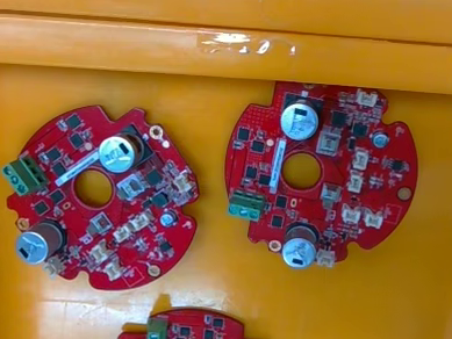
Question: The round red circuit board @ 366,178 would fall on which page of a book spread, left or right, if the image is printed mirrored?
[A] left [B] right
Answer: A

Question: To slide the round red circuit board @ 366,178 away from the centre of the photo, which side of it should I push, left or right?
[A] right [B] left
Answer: B

